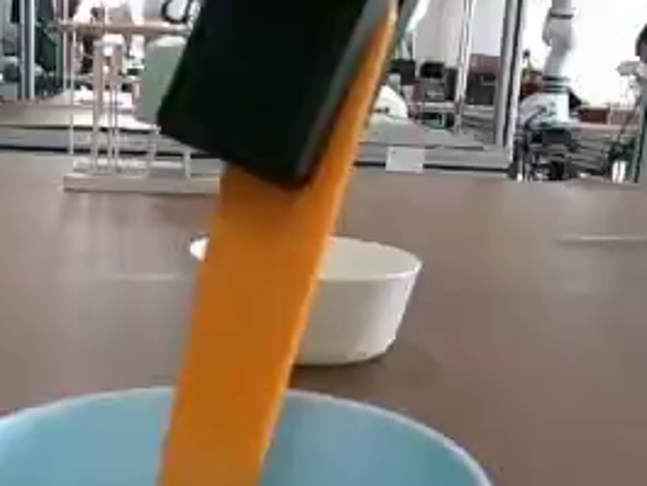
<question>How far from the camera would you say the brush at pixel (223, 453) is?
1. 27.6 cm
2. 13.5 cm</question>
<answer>2</answer>
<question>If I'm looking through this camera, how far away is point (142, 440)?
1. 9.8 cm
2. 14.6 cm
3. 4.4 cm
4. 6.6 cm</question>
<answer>2</answer>
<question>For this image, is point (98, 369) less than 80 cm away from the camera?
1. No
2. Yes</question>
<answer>2</answer>
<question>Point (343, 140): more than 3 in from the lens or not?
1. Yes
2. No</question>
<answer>1</answer>
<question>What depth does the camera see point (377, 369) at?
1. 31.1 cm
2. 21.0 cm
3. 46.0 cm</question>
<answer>3</answer>
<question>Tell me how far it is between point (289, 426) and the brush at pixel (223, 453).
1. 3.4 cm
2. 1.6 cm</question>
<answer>2</answer>
